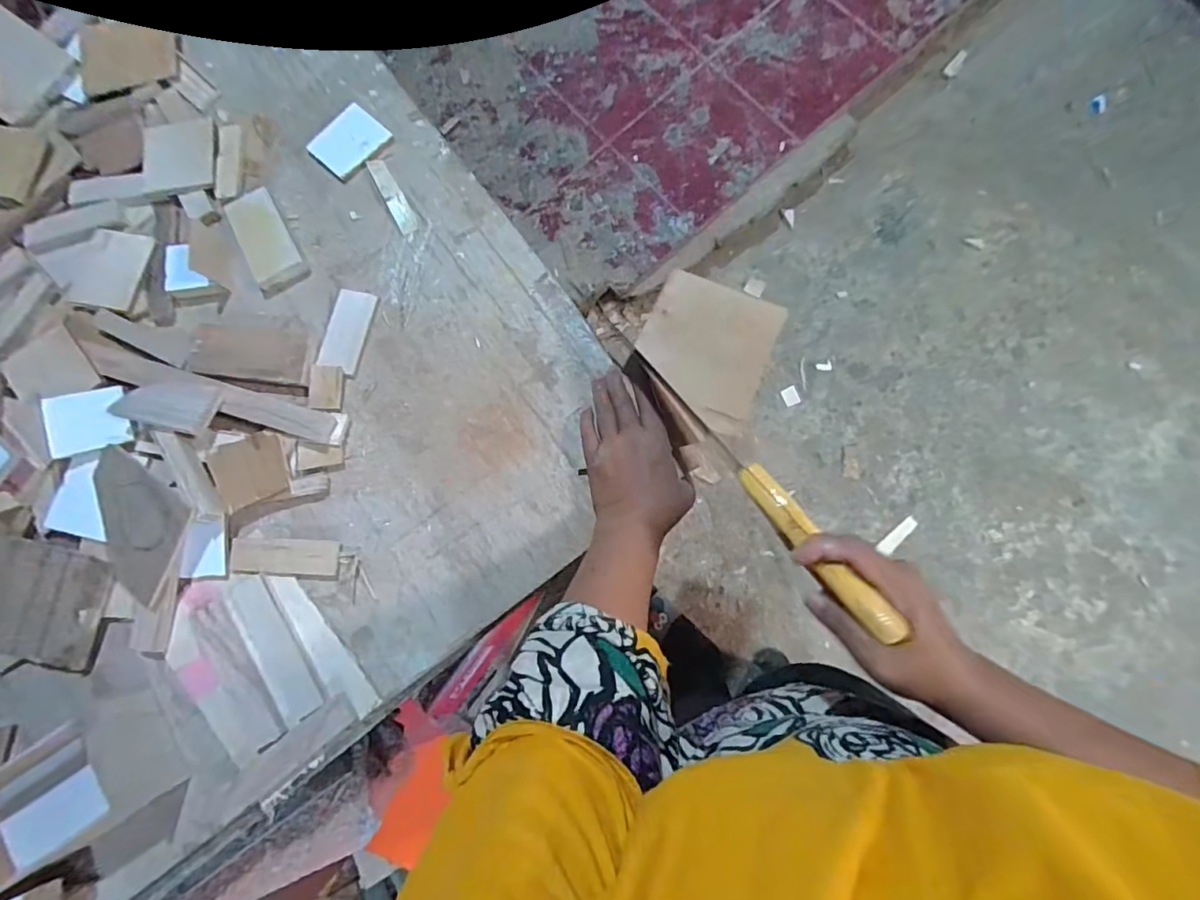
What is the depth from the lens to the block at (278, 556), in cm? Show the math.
Edge pixels: (230, 554), (340, 561)
Real size across the view ≈ 10.4 cm
Size in the image = √((340 − 230)² + (561 − 554)²) = 110 px
Focal length ≈ 540 px
Distance = focal length × real size ÷ size in the image = 540 × 10.4 ÷ 110 = 51.1 cm
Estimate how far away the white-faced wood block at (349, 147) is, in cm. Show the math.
Edge pixels: (323, 167), (375, 118)
Real size across the view ≈ 7.8 cm
Size in the image = √((375 − 323)² + (167 − 118)²) = 71 px
Distance = focal length × real size ÷ size in the image = 540 × 7.8 ÷ 71 = 59.3 cm
